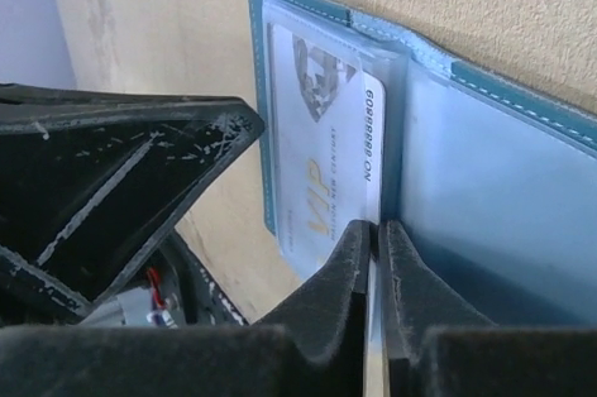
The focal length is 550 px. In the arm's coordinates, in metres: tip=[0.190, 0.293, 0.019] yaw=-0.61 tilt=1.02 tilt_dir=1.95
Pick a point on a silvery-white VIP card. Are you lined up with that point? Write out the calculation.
Silvery-white VIP card: pixel (328, 108)
Spot straight below the gripper: (407, 217)
Error right in the picture ≈ -0.019 m
Error up in the picture ≈ 0.029 m
Picture right, in the arm's axes = (cos(yaw), sin(yaw)) = (cos(-0.61), sin(-0.61)) = (0.820, -0.573)
Picture up, in the arm's axes = (-sin(yaw), cos(yaw)) = (0.573, 0.820)
Move = error right × picture right + error up × picture up = -0.019 × (0.820, -0.573) + 0.029 × (0.573, 0.820) = (0.001, 0.035) m
Goal = tip + move = (0.190, 0.293) + (0.001, 0.035) = (0.191, 0.328) m
Length of the move = √(0.001² + 0.035²) = 0.035 m
Lined up (within 0.02 m)? 0.035 ≥ 0.02, so no
